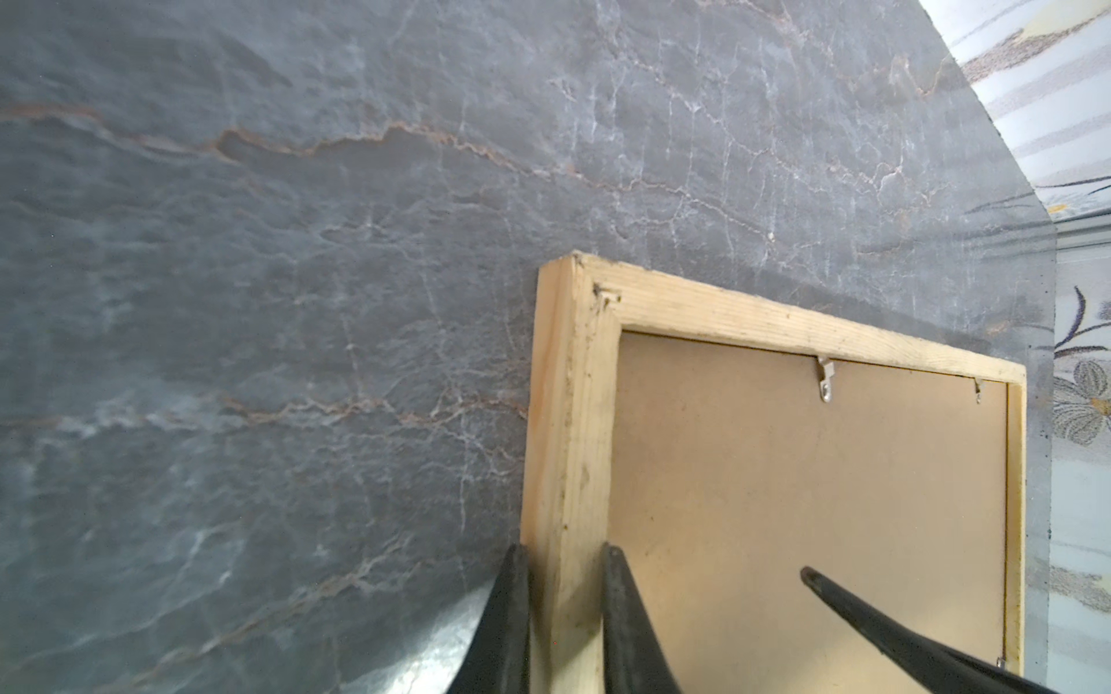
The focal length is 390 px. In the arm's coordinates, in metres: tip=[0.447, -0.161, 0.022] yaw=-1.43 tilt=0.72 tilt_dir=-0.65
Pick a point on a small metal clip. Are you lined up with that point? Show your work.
Small metal clip: at (823, 360)
Where the gripper would land, going straight down: (565, 567)
Error right in the image ≈ 0.132 m
Error up in the image ≈ 0.045 m
Image right, in the arm's axes = (cos(yaw), sin(yaw)) = (cos(-1.43), sin(-1.43)) = (0.140, -0.990)
Image up, in the arm's axes = (-sin(yaw), cos(yaw)) = (0.990, 0.140)
Move = error right · image right + error up · image up = 0.132 · (0.140, -0.990) + 0.045 · (0.990, 0.140) = (0.063, -0.124) m
Target = tip + move = (0.447, -0.161) + (0.063, -0.124) = (0.510, -0.285) m
Distance to move = √(0.063² + (-0.124)²) = 0.139 m
Lined up (within 0.02 m)? 0.139 ≥ 0.02, so no
